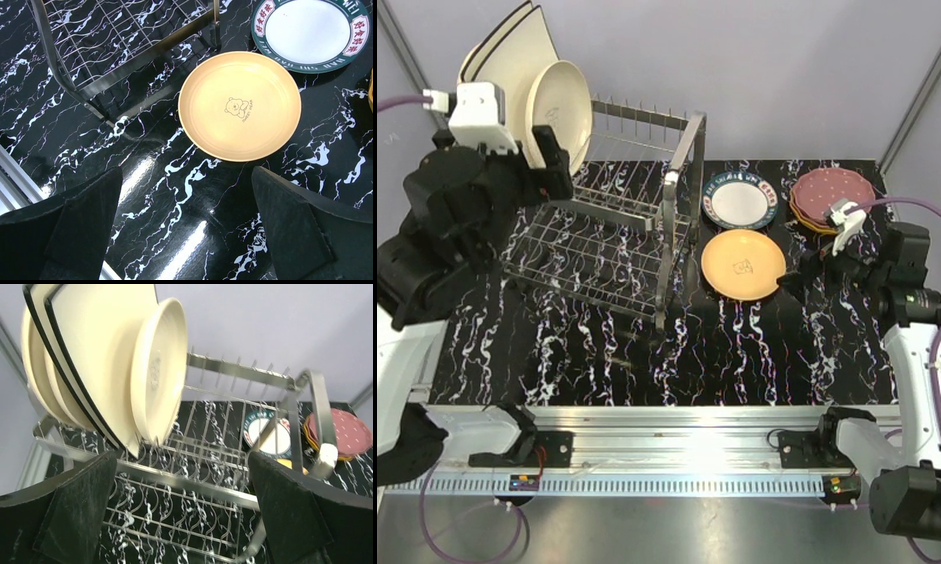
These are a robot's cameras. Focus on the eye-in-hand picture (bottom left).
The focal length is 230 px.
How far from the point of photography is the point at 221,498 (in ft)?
0.951

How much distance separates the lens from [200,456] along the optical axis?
716 millimetres

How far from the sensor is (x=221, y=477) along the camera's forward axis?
679mm

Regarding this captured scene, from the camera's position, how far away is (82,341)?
20.8cm

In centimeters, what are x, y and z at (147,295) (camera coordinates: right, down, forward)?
(-5.6, -18.4, 31.8)

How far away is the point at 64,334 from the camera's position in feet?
0.599

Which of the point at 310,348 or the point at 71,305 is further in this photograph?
the point at 310,348

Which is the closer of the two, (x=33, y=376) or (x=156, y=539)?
(x=33, y=376)

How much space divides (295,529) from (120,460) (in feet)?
0.766

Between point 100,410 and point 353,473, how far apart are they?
0.827m

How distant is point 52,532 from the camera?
75 millimetres

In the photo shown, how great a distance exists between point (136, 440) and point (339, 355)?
75.0 cm

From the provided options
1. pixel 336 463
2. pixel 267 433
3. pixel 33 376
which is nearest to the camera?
pixel 33 376

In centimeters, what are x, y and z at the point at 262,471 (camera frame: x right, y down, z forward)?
(4.1, 2.5, 12.6)

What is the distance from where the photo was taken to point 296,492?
87mm

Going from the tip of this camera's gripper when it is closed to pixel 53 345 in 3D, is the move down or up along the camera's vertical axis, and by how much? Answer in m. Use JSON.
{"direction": "up", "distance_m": 0.087}

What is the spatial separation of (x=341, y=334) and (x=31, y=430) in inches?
38.95

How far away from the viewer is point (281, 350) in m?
0.700

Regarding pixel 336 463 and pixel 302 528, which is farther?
pixel 336 463

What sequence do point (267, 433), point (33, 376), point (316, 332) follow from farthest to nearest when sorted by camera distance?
point (316, 332) → point (267, 433) → point (33, 376)

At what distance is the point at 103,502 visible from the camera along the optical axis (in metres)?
0.123

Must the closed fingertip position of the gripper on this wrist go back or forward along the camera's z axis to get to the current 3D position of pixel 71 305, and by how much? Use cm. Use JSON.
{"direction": "forward", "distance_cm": 3.8}

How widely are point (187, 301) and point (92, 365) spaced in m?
0.419

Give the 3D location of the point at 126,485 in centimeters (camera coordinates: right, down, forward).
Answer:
(-17.3, 16.8, 64.0)

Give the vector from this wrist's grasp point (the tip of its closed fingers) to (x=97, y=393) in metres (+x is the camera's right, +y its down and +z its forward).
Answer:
(-0.093, -0.053, 0.090)

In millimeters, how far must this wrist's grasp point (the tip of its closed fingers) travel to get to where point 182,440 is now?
583

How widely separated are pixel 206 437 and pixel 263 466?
642 mm
